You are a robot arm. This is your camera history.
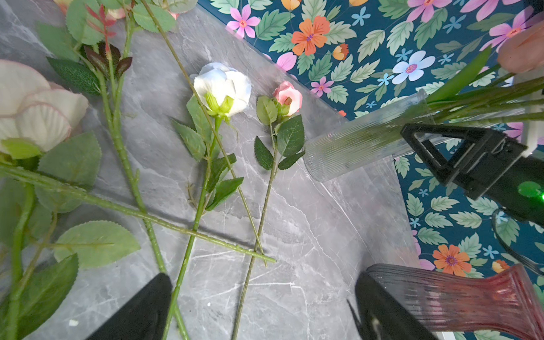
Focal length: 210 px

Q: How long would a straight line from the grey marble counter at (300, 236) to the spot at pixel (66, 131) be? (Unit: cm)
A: Approx. 30.3 cm.
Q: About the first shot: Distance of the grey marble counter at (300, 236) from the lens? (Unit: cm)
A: Approx. 33.7 cm.
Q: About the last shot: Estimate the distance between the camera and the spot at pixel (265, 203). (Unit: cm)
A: Approx. 29.7 cm.
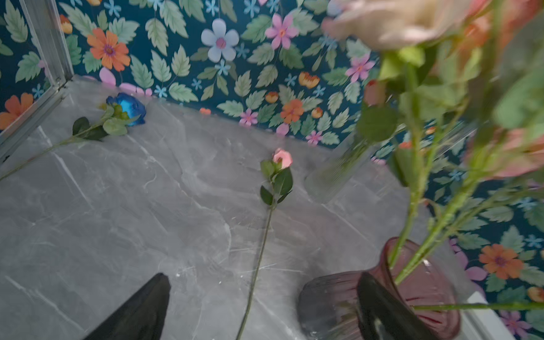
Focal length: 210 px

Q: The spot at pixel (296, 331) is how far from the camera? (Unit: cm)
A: Approx. 35.7 cm.
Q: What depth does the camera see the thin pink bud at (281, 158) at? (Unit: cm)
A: Approx. 54.2 cm.
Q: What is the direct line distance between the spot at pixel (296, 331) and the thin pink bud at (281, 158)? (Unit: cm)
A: Approx. 34.1 cm.
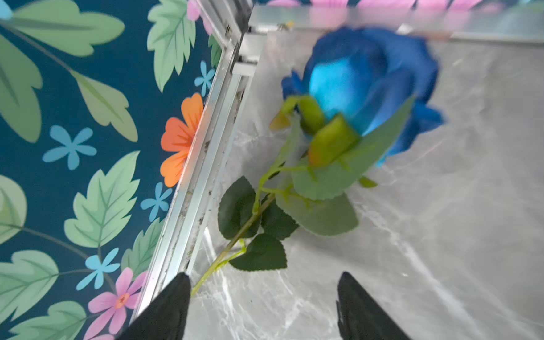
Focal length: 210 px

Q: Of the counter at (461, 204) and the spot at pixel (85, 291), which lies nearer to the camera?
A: The counter at (461, 204).
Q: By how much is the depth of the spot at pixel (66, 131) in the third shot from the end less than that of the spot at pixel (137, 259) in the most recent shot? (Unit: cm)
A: 5.2 cm.
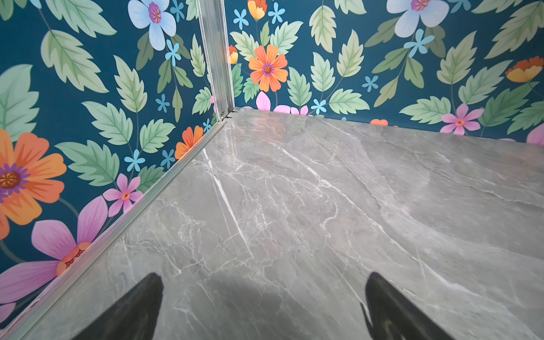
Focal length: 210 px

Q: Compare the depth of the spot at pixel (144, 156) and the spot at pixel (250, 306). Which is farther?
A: The spot at pixel (144, 156).
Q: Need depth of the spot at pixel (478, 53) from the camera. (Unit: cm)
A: Approx. 32.1 cm.
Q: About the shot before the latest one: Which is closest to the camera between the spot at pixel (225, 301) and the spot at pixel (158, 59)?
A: The spot at pixel (225, 301).
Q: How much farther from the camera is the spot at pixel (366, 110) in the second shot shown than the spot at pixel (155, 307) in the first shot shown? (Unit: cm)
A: 10.4 cm.
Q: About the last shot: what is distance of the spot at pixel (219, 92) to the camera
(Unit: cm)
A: Approx. 45.1 cm.
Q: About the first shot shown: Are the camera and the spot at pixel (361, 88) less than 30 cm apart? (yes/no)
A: No.
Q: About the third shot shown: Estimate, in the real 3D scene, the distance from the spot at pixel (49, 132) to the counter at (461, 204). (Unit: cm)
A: Approx. 24.9 cm.
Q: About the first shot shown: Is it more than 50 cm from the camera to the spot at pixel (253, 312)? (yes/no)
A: No.
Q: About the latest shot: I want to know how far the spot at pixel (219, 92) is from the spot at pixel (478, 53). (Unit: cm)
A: Approx. 45.4 cm.
